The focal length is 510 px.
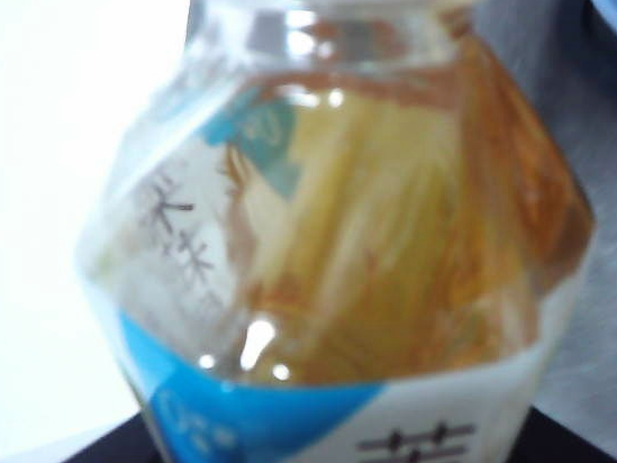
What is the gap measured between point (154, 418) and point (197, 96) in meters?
0.254

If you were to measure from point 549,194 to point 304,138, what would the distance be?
0.125 m

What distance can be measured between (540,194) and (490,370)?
76mm

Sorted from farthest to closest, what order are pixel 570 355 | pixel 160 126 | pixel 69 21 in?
1. pixel 69 21
2. pixel 160 126
3. pixel 570 355

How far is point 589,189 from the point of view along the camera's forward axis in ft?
0.777

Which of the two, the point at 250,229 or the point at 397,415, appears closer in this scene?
the point at 397,415

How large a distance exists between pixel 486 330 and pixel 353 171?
0.099 metres

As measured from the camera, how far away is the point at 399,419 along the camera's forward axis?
3.70 inches

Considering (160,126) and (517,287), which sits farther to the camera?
(160,126)

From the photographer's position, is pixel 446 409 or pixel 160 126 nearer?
pixel 446 409

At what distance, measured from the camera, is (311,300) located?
0.769 ft

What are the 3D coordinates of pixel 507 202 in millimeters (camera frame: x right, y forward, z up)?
(85, 214, 12)

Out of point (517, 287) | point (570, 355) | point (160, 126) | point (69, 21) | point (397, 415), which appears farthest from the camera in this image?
point (69, 21)

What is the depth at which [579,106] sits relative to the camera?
0.774 ft

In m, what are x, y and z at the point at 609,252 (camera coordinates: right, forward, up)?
(0.142, 0.234, -0.010)

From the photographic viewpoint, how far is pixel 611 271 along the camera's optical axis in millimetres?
234

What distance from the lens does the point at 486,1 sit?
269mm

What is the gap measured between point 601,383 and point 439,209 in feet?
0.402

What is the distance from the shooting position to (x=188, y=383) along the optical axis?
10.0 centimetres

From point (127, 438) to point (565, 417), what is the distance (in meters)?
0.257

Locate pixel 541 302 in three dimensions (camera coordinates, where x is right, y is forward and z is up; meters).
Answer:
(0.098, 0.211, -0.030)

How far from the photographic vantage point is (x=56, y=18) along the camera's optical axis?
53.7cm

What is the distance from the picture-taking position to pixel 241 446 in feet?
0.362
